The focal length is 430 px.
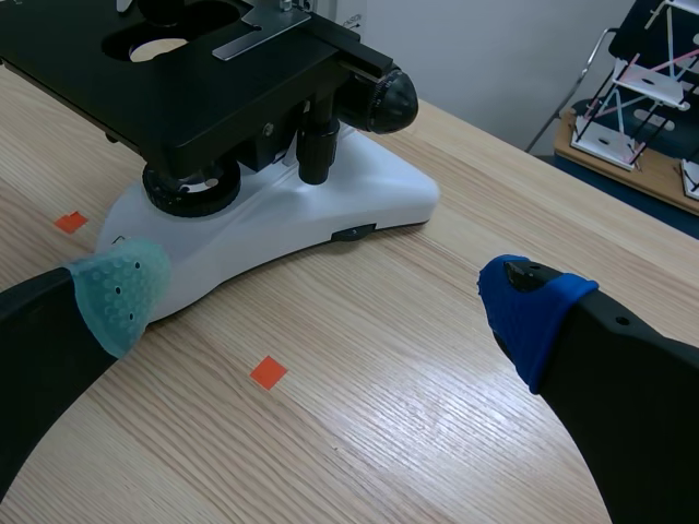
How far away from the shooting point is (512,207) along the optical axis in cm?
46.2

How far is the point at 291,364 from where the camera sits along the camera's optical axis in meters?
0.32

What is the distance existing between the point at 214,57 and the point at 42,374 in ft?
0.56

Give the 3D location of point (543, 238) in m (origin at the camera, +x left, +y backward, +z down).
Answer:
(-0.194, -0.441, -0.022)

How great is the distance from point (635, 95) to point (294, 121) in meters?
0.98

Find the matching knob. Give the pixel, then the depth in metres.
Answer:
[388,100], 0.272 metres

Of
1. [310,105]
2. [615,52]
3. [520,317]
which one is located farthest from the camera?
[615,52]

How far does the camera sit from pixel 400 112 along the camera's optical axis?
0.921 ft

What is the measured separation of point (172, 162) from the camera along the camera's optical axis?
0.17 metres

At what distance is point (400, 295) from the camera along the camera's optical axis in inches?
14.64

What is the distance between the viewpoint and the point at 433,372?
0.33 metres

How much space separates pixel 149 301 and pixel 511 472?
28.7 cm

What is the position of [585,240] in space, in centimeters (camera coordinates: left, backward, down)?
(-24.3, -44.9, -2.0)

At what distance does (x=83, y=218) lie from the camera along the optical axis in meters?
0.36

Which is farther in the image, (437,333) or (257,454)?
(437,333)

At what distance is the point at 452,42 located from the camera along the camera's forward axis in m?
1.26

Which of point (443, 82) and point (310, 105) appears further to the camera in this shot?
point (443, 82)

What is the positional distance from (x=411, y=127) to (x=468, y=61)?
94.4cm
